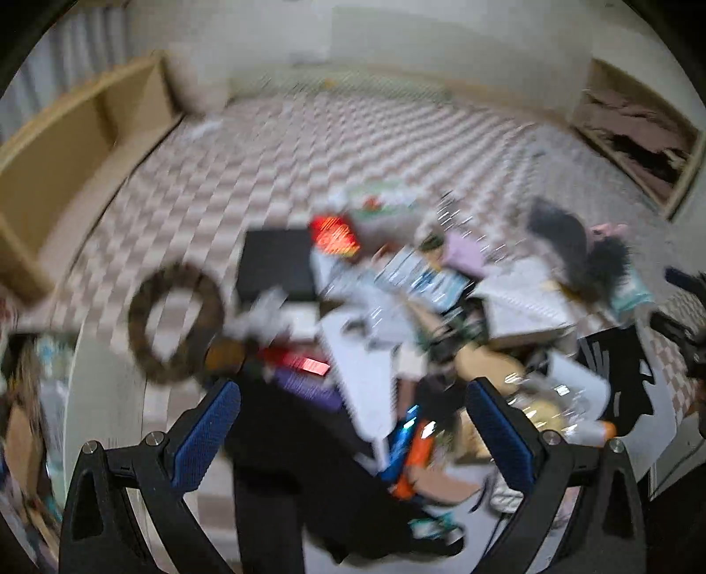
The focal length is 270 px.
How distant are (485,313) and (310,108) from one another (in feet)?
2.658

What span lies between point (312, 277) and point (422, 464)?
0.746ft

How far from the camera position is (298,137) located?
1.907 feet

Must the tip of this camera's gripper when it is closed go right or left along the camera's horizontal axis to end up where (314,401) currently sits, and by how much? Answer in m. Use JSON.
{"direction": "left", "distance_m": 0.035}

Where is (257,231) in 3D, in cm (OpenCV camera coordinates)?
(-12.2, -9.4, 33.5)

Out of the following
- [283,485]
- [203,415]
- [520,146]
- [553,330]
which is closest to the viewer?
[203,415]

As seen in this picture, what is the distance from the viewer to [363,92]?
79.6cm

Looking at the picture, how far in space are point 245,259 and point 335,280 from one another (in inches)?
4.34

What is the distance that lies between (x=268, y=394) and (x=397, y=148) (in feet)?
1.946

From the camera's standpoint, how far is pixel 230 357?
24.5cm

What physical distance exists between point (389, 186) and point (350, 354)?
0.837 feet

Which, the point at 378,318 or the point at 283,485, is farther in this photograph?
the point at 378,318

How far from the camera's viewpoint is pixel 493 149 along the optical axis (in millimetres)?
636

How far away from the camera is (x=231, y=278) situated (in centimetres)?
34.2

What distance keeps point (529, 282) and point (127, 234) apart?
2.142ft

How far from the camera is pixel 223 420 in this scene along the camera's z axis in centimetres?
9.2

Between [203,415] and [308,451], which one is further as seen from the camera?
[308,451]

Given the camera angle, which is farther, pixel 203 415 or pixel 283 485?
pixel 283 485

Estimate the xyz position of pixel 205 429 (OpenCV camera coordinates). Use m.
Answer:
(-0.050, 0.044, 0.076)

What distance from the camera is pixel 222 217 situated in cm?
40.8

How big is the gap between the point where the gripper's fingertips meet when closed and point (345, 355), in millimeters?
155

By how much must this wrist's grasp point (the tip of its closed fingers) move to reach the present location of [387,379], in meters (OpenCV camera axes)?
(0.038, 0.044, 0.137)

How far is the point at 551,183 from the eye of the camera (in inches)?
22.63

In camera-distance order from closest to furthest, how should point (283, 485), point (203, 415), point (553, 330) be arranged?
point (203, 415), point (283, 485), point (553, 330)

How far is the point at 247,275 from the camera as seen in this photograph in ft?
0.953

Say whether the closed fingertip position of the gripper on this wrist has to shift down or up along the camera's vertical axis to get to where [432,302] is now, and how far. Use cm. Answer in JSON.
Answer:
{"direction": "up", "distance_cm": 3.5}

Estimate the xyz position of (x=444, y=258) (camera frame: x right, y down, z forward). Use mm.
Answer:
(129, -61, 353)
